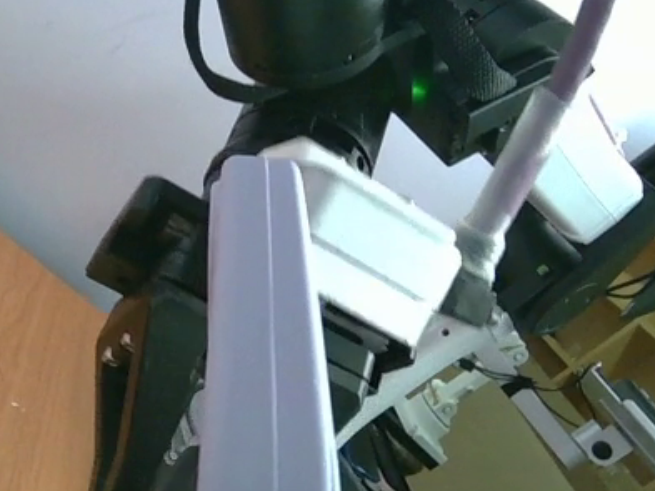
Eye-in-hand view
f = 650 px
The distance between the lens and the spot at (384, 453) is 82.1cm.
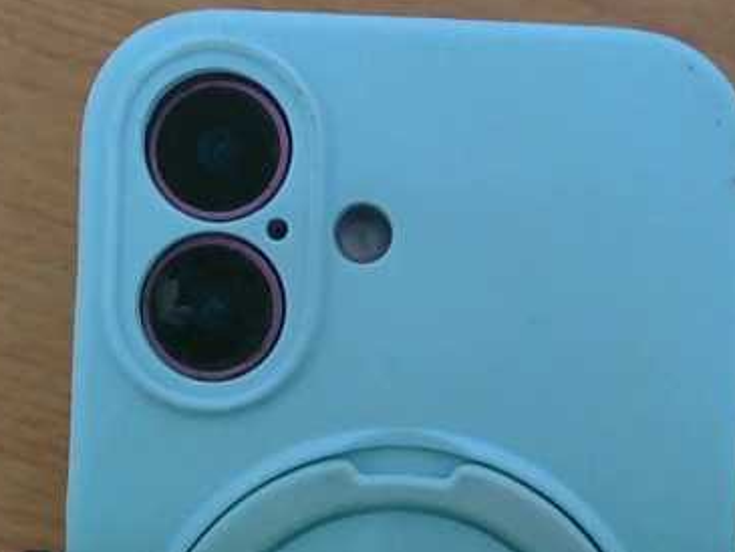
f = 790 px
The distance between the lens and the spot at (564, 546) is 8.5cm.
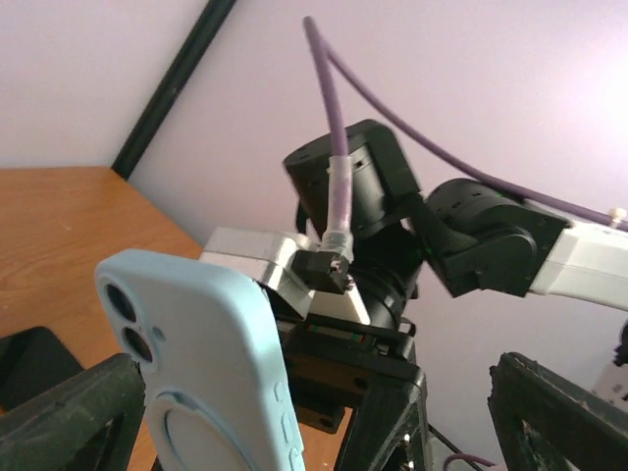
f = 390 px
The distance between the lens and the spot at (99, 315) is 45.1cm.
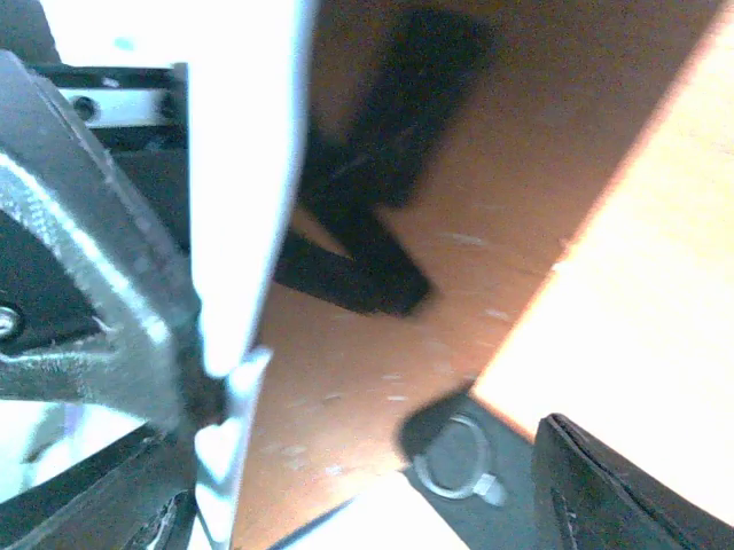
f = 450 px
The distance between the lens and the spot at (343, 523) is 34.9cm.
